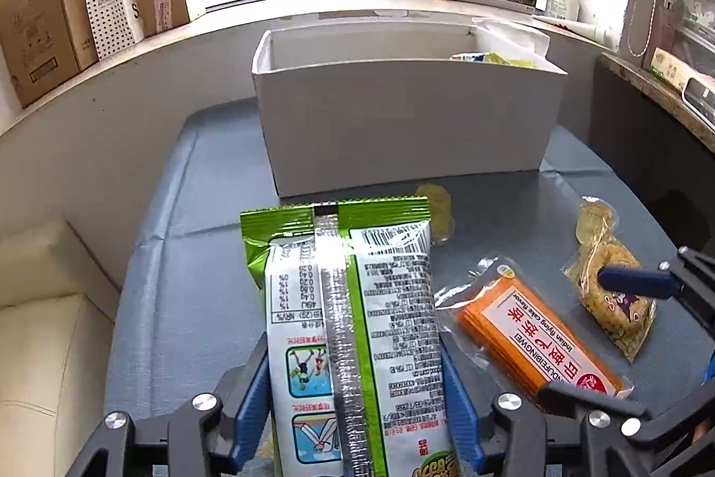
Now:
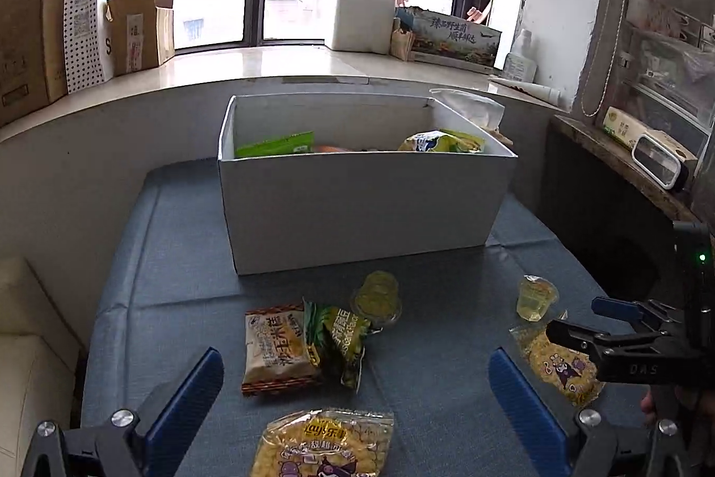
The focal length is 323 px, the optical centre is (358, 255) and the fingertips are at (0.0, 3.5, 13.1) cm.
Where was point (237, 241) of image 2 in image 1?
[277, 160]
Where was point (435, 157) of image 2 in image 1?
[484, 67]
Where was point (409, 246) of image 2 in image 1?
[460, 167]
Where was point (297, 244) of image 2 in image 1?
[342, 160]
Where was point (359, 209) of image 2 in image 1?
[407, 122]
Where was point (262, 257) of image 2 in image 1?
[304, 176]
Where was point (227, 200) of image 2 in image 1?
[265, 118]
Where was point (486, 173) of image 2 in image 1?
[537, 88]
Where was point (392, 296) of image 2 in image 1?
[444, 212]
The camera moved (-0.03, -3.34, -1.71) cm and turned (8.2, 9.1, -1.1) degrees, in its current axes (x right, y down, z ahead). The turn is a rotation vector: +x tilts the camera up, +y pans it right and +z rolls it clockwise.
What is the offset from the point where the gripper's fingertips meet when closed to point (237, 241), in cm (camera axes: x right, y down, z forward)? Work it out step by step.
Match in image 1: (277, 160)
Lens distortion: too large to triangulate
Depth ≈ 27.0 cm
Right of the camera ≈ -10.7 cm
Down from the camera ≈ -1.2 cm
Offset = (right, down, depth) - fingertips = (-10.7, -1.2, 27.0) - (0.0, 3.5, 13.1) = (-10.7, -4.7, 13.9) cm
Between the fingers? no
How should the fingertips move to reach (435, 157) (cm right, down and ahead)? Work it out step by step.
Match in image 1: (484, 67)
Lens distortion: too large to triangulate
Depth ≈ 27.0 cm
Right of the camera ≈ 6.8 cm
Down from the camera ≈ -8.6 cm
Offset = (right, down, depth) - fingertips = (6.8, -8.6, 27.0) - (0.0, 3.5, 13.1) = (6.8, -12.1, 13.9) cm
Between the fingers? no
